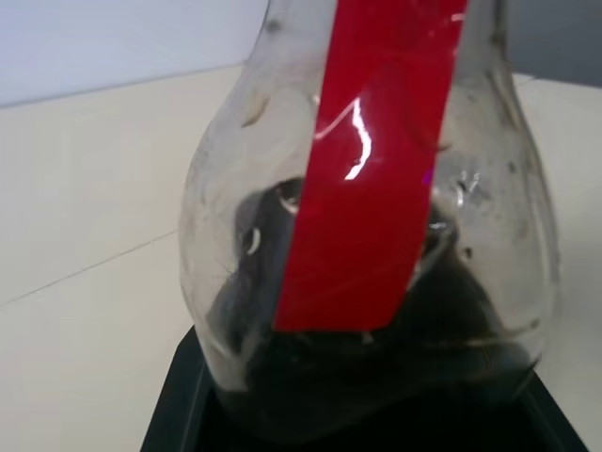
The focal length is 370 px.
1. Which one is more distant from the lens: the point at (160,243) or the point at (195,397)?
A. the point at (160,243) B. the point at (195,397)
A
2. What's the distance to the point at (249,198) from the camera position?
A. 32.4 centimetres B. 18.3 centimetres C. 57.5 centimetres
B
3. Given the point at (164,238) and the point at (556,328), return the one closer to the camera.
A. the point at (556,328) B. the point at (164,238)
A
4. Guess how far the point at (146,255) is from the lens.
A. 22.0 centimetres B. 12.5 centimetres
A
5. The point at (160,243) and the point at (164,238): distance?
0.5 centimetres.
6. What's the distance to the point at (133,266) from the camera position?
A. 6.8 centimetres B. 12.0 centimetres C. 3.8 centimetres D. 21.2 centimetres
D
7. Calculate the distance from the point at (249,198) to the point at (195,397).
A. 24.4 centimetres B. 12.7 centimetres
B
